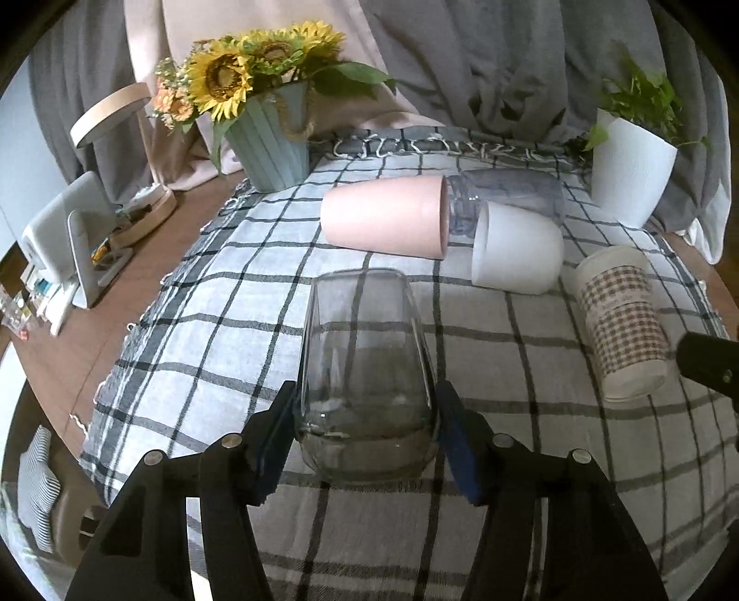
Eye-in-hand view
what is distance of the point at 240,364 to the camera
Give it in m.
About 0.196 m.
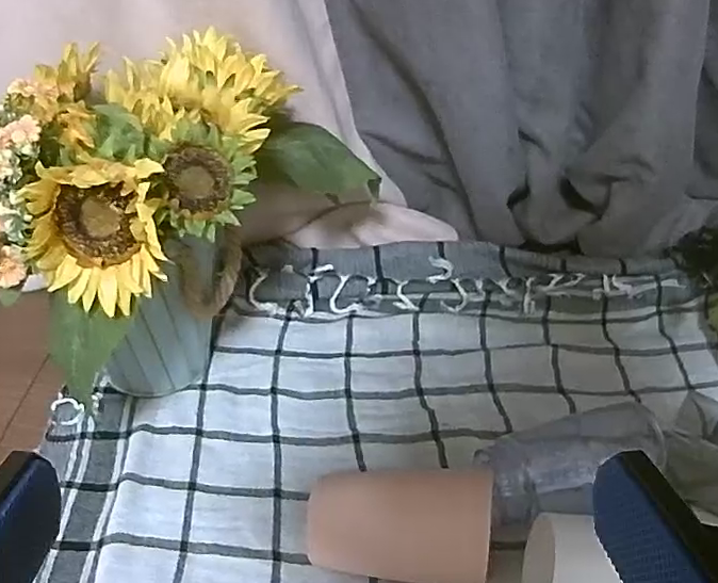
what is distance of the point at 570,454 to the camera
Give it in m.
About 0.392 m.
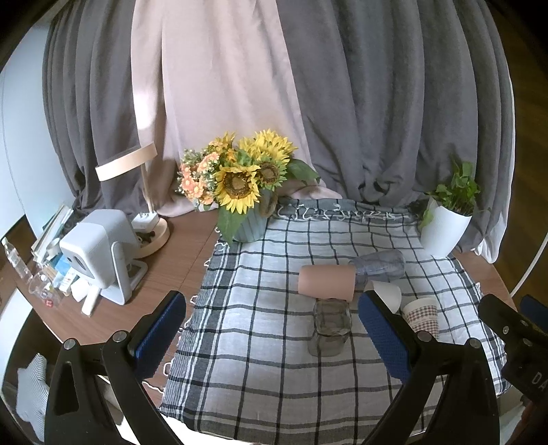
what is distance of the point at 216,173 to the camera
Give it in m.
About 0.359 m.
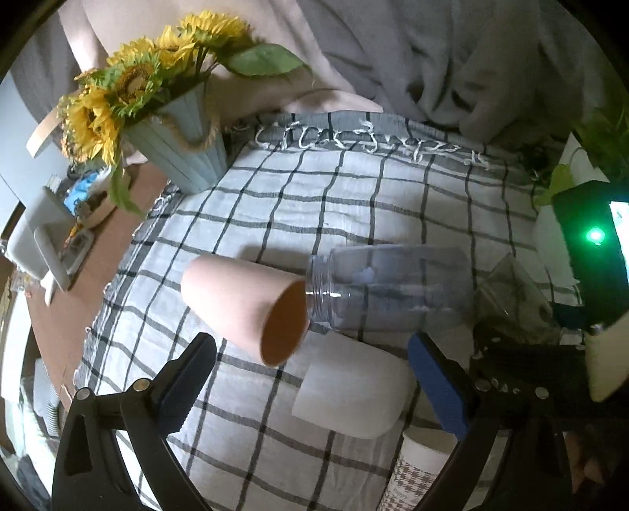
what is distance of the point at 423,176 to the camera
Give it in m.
About 0.286 m.
